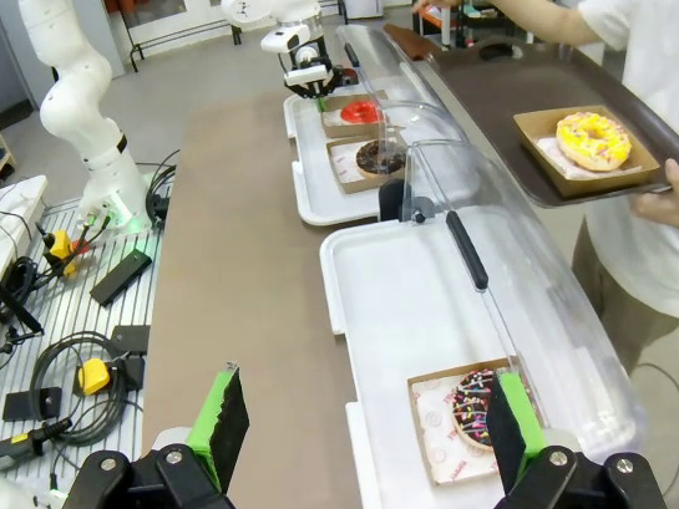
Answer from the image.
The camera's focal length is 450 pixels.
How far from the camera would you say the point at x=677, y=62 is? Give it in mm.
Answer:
428
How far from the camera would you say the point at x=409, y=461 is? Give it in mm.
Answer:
454
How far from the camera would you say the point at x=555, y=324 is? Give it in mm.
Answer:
354
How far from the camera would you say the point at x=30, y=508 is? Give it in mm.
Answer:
399
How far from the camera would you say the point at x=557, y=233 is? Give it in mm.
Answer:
1813
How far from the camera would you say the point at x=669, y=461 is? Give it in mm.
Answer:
1036
